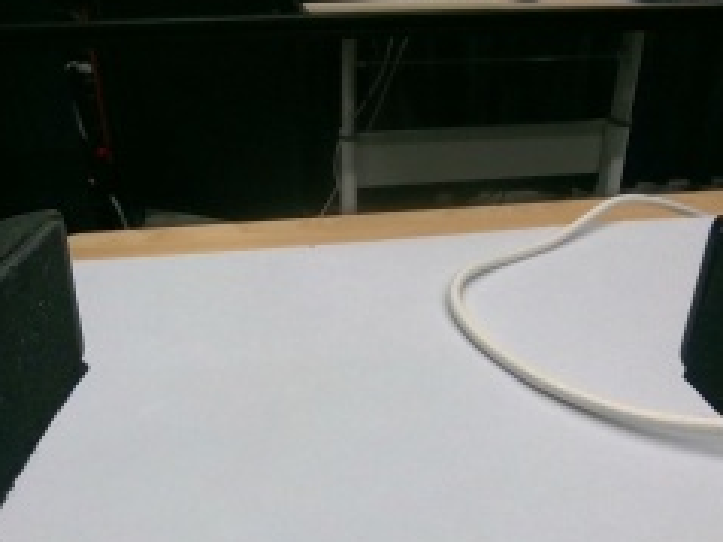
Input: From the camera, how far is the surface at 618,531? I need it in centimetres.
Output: 23.6
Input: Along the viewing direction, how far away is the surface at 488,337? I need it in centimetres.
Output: 34.4
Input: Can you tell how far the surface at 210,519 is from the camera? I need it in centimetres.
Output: 23.8
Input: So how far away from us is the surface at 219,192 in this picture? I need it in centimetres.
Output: 205.2
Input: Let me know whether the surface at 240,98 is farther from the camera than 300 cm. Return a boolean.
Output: False
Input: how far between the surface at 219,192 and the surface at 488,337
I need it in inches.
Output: 71.1
